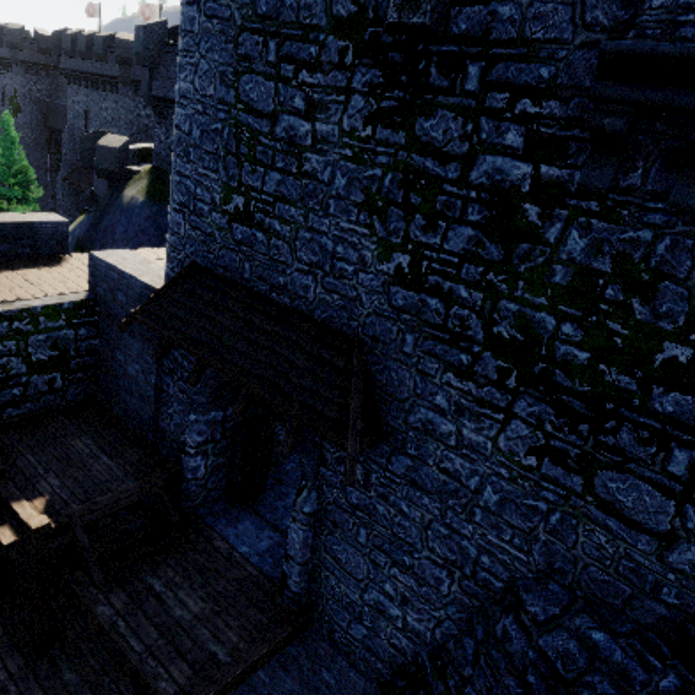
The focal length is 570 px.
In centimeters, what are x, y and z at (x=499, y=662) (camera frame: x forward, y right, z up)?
(781, 201, -421)

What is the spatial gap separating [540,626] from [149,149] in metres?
36.9

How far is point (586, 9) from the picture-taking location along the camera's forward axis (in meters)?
6.02

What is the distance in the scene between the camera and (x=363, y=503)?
9388 millimetres

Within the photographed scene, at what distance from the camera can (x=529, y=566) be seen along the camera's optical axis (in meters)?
7.74

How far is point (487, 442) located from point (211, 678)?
5.91 meters

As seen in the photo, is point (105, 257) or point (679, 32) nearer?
point (679, 32)

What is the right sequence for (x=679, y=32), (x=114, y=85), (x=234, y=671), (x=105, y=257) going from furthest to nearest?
(x=114, y=85), (x=105, y=257), (x=234, y=671), (x=679, y=32)

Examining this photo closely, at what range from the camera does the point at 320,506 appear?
10049 millimetres

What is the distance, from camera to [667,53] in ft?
17.0

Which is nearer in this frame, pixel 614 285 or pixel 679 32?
pixel 679 32

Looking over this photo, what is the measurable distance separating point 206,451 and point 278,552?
2.63 metres

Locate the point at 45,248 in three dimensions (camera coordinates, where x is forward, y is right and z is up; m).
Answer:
(15.37, -8.54, 2.79)

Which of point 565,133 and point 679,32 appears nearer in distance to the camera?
point 679,32

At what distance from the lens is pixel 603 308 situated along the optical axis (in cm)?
652

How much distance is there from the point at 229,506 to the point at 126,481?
2423 mm

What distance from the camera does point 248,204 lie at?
970cm

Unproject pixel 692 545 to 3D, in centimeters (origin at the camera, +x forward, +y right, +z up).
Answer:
(646, 373, -215)

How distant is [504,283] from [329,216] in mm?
2944

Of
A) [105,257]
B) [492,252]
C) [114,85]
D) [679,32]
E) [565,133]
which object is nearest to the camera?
[679,32]

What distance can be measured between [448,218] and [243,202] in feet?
13.1

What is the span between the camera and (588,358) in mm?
6728

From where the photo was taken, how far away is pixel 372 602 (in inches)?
382
